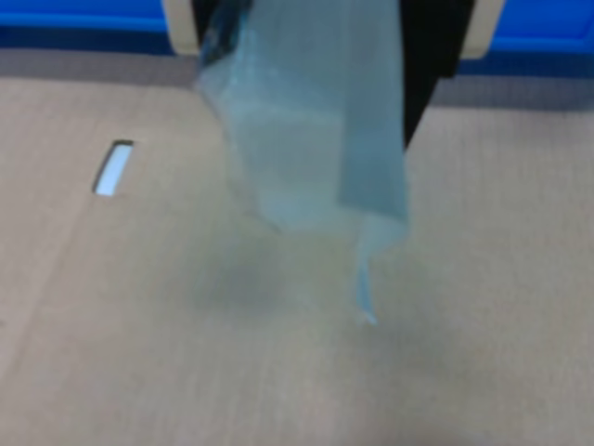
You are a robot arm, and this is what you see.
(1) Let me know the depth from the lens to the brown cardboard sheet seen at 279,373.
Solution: 16.5 cm.
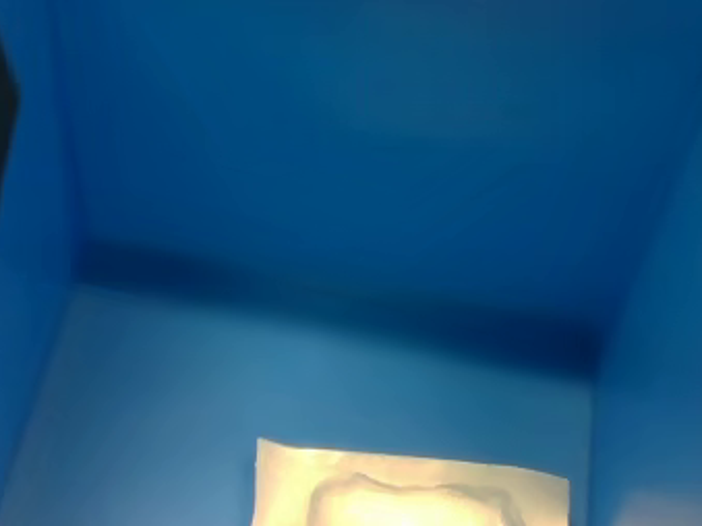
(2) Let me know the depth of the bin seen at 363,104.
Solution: 26.8 cm.
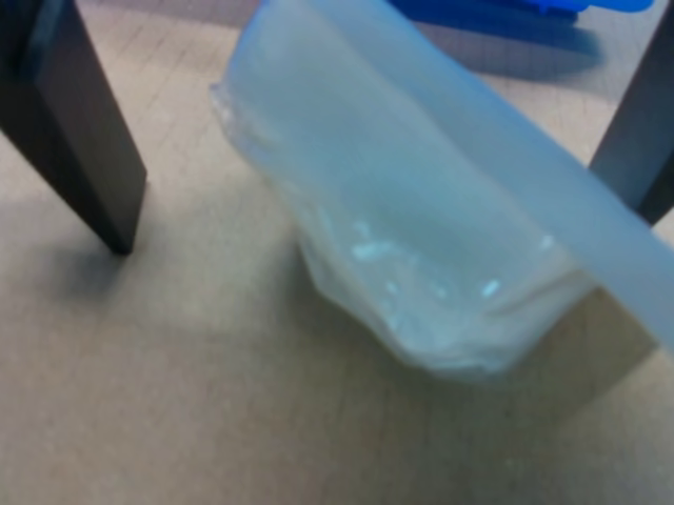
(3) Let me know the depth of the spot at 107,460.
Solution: 8.7 cm.
